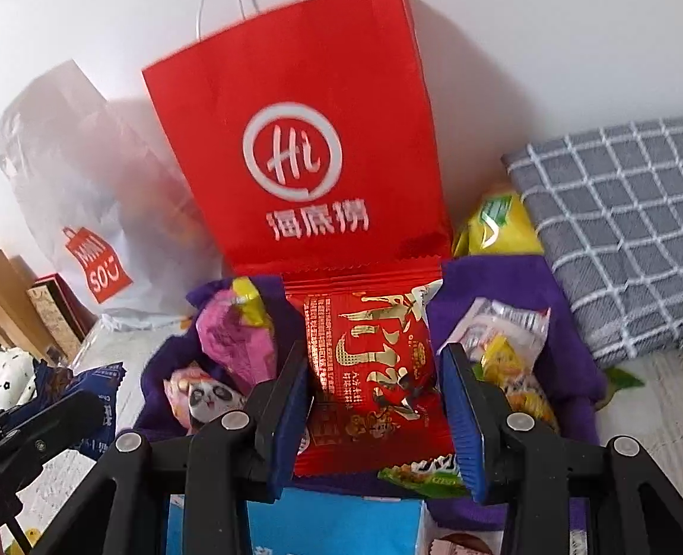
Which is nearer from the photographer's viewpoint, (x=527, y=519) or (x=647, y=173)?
(x=527, y=519)

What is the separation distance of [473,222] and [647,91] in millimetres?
271

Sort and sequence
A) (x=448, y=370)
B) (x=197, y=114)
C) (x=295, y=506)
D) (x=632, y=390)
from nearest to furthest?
(x=448, y=370) → (x=295, y=506) → (x=632, y=390) → (x=197, y=114)

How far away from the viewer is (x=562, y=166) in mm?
292

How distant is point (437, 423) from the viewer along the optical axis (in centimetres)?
10.4

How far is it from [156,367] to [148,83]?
9.69 inches

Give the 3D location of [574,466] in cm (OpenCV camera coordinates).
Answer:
(4.9, 4.3, 6.0)

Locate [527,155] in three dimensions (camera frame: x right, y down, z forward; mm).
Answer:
(182, -119, 311)

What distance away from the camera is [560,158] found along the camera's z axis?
29.5 cm

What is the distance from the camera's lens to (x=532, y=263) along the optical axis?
0.28 metres

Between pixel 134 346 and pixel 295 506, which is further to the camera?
pixel 134 346

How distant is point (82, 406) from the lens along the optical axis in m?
0.12

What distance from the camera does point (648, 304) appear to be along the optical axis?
20.1 cm

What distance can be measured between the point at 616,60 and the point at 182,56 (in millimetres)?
423

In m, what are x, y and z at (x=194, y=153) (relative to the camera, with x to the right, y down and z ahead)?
(-0.133, -0.107, 0.293)

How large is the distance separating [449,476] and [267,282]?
25.8 cm

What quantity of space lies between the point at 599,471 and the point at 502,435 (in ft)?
0.08

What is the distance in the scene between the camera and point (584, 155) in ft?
0.94

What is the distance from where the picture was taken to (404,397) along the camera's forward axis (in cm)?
10.3

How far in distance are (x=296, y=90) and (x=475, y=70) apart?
0.19 metres

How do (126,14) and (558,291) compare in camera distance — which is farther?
(126,14)

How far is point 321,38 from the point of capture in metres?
0.22

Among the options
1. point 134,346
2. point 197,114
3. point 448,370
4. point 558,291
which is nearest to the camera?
point 448,370
